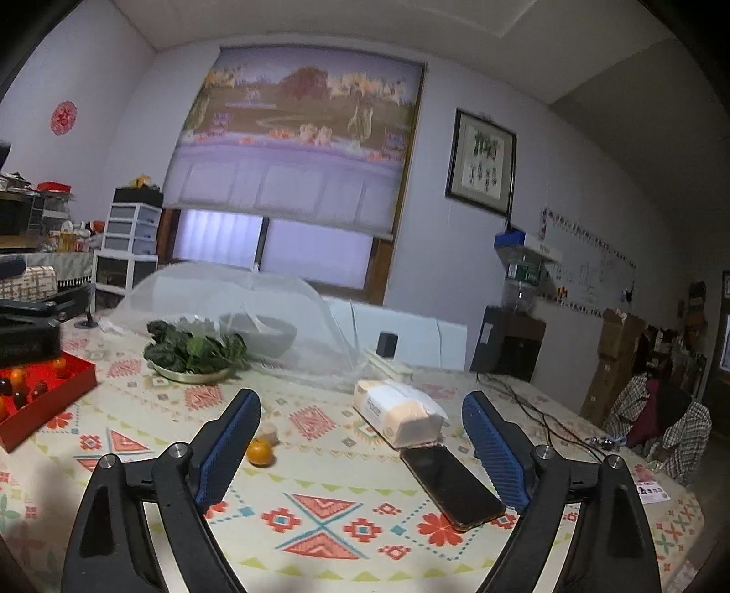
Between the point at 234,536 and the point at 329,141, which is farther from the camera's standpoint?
the point at 329,141

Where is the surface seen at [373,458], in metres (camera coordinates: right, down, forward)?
(0.018, 0.190, 0.337)

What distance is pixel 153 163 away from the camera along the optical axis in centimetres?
129.4

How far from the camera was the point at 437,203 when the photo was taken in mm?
1517

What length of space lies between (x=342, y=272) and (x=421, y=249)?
48.4 cm

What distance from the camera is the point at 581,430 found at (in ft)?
1.526

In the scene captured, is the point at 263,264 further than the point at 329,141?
Yes

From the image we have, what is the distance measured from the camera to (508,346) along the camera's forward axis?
1.408 m

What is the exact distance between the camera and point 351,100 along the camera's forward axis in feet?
4.457

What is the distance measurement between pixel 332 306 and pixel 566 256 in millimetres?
1835

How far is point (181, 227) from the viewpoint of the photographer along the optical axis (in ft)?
5.097

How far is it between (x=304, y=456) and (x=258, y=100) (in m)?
1.919

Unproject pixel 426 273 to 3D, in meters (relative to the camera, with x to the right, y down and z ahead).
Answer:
(0.383, -0.240, 1.574)

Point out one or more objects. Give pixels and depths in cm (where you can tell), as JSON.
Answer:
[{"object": "checked shirt", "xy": [690, 437]}, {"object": "red tray", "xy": [50, 392]}, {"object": "mesh food cover", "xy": [237, 301]}, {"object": "small orange", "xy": [260, 452], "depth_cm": 26.6}, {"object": "black phone", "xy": [452, 484], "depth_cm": 28.2}, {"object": "tissue pack", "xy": [397, 411], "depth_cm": 37.6}]

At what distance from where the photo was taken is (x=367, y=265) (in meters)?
1.672

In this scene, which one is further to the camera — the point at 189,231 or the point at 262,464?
the point at 189,231

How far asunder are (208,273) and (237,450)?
670mm

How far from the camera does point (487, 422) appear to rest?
0.088 meters
